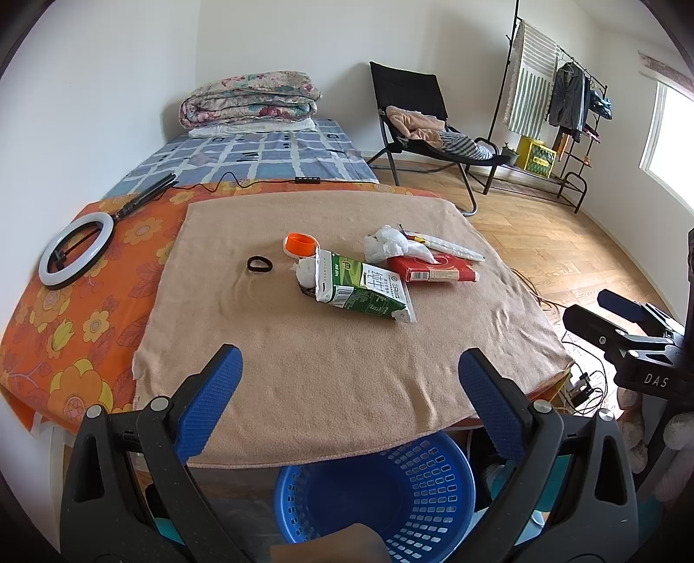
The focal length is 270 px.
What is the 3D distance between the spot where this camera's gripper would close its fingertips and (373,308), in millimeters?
216

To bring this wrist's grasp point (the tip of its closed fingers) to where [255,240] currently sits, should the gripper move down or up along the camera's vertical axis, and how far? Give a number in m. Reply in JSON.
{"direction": "up", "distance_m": 0.092}

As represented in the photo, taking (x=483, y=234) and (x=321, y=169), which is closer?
(x=321, y=169)

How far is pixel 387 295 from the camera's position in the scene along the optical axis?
0.348 metres

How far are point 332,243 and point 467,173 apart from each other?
1.865 meters

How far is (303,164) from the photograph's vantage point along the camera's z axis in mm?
838

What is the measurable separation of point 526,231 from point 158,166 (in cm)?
194.0

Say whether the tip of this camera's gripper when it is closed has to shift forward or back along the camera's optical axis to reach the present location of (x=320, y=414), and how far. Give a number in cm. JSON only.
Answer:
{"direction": "forward", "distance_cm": 12.3}

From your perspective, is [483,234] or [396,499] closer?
[396,499]

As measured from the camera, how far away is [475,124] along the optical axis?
5.737 feet

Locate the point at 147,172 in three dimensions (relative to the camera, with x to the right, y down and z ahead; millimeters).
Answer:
(-763, -386, 754)

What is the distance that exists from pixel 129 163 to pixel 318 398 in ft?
3.827

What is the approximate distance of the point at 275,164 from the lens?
81.5 cm

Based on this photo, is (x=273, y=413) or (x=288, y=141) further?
(x=288, y=141)

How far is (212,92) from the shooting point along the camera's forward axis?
3.075ft

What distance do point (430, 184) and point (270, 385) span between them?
165.7 cm

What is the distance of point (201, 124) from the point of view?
3.426 feet

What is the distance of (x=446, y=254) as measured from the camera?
49.4 centimetres

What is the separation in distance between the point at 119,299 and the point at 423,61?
6.973ft

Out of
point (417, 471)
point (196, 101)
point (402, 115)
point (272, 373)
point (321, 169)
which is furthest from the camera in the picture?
point (402, 115)

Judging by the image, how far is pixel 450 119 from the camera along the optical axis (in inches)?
67.56

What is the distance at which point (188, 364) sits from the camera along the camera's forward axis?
264 millimetres

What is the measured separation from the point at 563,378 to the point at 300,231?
0.576m

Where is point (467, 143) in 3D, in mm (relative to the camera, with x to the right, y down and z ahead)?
(534, -580, 1014)

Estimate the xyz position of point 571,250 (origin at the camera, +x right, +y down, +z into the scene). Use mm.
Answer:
(1499, -156, 1327)

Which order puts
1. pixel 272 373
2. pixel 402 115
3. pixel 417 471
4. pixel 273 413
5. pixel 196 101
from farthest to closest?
pixel 402 115 → pixel 196 101 → pixel 417 471 → pixel 272 373 → pixel 273 413

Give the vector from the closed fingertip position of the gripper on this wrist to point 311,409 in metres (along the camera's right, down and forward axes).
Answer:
(-0.039, 0.110, 0.127)
